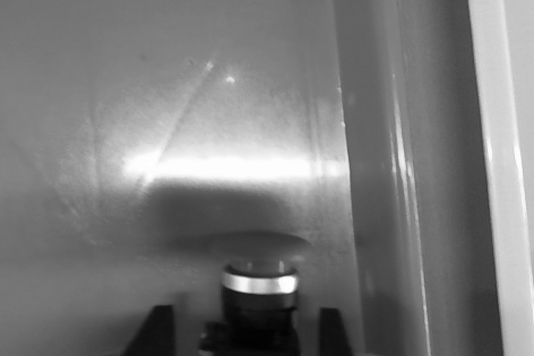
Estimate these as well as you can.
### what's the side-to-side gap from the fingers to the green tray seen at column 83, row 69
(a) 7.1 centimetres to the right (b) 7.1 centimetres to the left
(b)

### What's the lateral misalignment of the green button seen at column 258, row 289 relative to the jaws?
0.4 centimetres to the right

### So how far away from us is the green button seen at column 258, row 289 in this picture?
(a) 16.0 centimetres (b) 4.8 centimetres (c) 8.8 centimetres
(a)

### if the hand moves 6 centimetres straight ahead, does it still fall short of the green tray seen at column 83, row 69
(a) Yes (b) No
(b)

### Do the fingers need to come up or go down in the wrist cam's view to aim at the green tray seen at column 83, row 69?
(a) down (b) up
(b)

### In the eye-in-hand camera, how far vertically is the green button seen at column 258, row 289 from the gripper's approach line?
1.7 centimetres up

